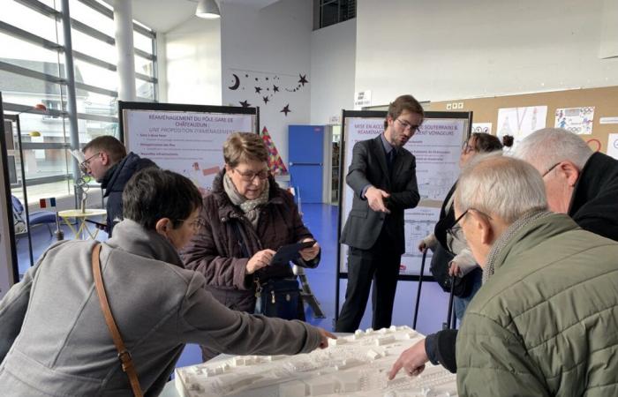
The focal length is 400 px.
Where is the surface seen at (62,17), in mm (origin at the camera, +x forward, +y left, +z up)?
(6508, 4036, 2967)

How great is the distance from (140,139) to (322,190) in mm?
7297

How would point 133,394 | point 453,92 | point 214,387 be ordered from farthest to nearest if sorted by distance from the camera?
1. point 453,92
2. point 214,387
3. point 133,394

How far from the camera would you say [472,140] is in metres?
2.48

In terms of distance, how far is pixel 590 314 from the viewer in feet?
2.21

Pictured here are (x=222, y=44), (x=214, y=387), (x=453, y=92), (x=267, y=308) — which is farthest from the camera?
(x=222, y=44)

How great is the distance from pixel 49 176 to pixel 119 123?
16.0 feet

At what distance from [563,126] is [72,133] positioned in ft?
23.9

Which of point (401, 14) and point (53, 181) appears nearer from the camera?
point (401, 14)

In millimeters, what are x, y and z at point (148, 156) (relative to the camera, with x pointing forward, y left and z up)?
(2781, 1120, 293)

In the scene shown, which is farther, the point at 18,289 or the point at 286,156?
the point at 286,156

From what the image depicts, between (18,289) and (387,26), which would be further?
(387,26)

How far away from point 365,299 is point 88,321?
1.85 m

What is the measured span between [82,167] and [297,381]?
229 centimetres

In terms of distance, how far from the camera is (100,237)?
232 inches

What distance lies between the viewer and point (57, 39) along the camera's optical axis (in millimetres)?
6570

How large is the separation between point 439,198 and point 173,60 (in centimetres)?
855

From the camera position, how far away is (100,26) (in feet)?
25.3

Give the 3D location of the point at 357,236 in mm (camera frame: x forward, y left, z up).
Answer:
(2430, -294, -234)

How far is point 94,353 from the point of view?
875 mm

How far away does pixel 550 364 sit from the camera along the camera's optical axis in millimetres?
685

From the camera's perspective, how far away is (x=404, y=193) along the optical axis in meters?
2.40

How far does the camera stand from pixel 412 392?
1.15 m
